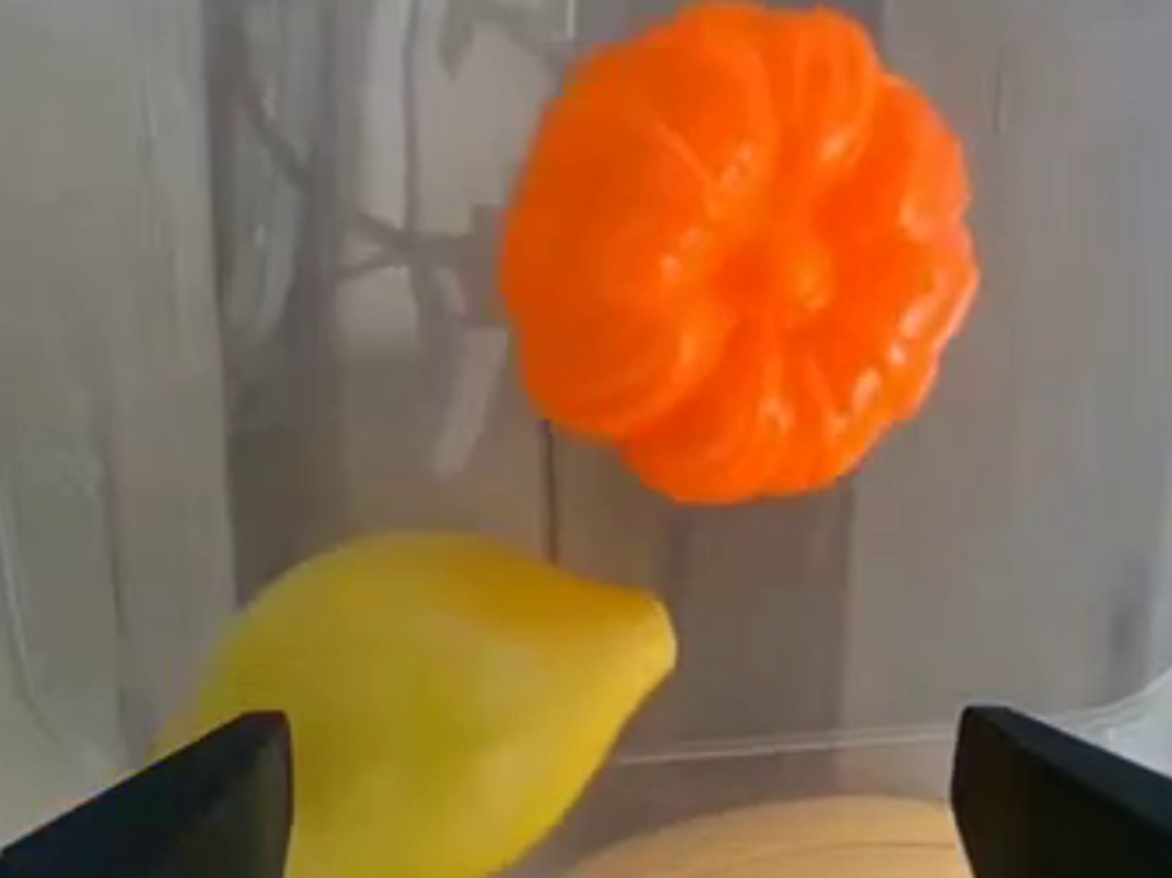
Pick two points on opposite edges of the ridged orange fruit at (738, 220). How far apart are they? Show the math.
Actual size ≈ 5.3 cm
Edge pixels: (738, 1), (738, 501)
Apparent size = 501 - 1 = 500 px
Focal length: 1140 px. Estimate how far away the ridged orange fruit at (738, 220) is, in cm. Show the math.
Depth = focal length × actual size / apparent size = 1140 × 5.3 / 500 = 12.1 cm
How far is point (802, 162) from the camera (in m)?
0.118
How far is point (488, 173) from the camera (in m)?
0.152
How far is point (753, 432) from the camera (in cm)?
12.3
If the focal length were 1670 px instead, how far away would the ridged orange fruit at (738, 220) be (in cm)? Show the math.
Depth = focal length × actual size / apparent size = 1670 × 5.3 / 500 = 17.7 cm
